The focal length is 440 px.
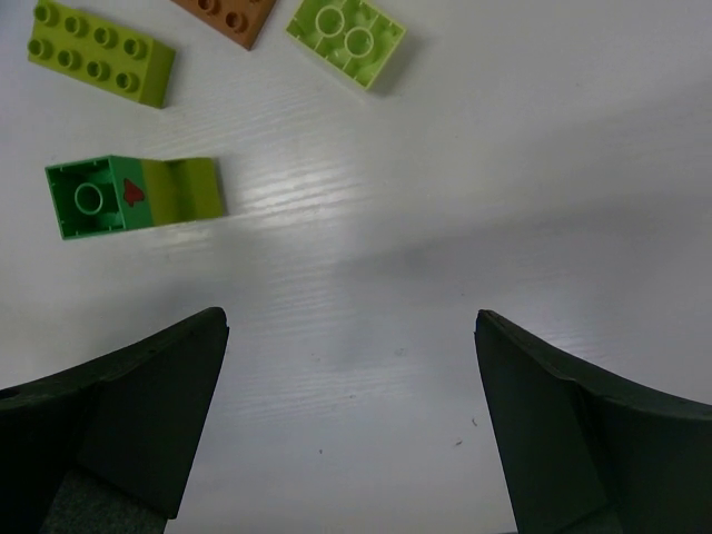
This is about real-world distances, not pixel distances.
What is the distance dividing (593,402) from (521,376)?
0.105 ft

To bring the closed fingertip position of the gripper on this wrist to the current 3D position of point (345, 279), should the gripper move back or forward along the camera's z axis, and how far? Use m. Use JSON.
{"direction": "forward", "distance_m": 0.086}

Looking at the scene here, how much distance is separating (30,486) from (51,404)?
0.039ft

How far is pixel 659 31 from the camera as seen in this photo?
19.5 centimetres

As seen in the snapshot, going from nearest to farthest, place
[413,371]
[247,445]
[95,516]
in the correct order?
1. [95,516]
2. [413,371]
3. [247,445]

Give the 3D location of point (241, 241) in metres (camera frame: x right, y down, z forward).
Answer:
(-0.068, -0.012, 0.239)

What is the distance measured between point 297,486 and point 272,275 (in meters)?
0.130

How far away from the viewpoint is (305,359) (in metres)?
0.246

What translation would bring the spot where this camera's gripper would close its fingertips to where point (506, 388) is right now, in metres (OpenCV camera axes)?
(0.044, 0.014, -0.032)

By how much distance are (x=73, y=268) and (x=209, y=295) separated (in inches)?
3.39

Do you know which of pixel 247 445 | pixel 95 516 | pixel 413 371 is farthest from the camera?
pixel 247 445

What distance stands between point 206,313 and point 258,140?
122 millimetres

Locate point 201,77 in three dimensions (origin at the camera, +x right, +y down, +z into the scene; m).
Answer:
(-0.086, -0.098, 0.227)

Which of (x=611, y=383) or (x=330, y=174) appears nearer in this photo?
(x=611, y=383)

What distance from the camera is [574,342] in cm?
22.4

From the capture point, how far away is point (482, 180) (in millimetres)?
217

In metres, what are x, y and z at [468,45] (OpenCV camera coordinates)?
(0.049, -0.104, 0.207)

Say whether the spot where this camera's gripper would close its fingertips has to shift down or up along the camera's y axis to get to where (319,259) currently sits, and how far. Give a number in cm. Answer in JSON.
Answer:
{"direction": "up", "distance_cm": 2.1}

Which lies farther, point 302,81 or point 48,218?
point 48,218

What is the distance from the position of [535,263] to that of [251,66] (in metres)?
0.176

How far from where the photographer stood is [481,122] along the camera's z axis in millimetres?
212

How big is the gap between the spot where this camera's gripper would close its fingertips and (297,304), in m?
0.097

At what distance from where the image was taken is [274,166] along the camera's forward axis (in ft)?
0.754

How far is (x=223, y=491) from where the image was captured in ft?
0.882

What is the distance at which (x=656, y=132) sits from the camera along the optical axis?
0.663ft

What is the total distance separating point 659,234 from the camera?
8.25 inches

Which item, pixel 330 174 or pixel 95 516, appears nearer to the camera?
pixel 95 516
